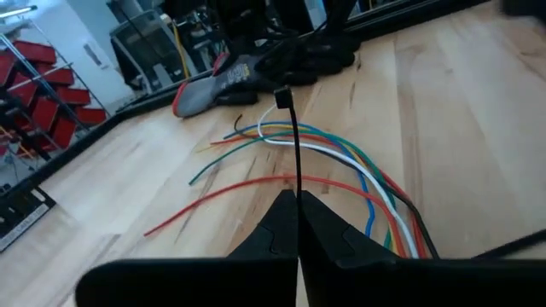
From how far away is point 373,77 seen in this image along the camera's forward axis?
0.286 metres

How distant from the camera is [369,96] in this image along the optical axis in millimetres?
256

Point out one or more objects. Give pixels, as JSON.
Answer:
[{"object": "thin black ziptie", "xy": [296, 145]}]

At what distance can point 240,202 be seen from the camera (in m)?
0.207

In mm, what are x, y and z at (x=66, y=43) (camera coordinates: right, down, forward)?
(-2077, -1125, 2722)

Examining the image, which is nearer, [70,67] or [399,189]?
[399,189]

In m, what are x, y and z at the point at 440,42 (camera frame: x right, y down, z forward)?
(0.173, -0.119, 0.287)

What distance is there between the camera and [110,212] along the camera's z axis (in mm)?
285

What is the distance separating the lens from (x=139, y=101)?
641 millimetres

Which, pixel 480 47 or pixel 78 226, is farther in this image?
pixel 78 226

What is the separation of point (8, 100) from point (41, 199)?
2.894 metres

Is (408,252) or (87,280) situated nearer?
(87,280)

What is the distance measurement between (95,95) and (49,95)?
1.283 ft

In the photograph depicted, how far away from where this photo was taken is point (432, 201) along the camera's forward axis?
140mm

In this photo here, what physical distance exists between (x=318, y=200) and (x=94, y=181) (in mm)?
404

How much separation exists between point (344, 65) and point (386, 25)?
99 millimetres

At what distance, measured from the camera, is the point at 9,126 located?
7.679 feet

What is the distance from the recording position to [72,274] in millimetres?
222
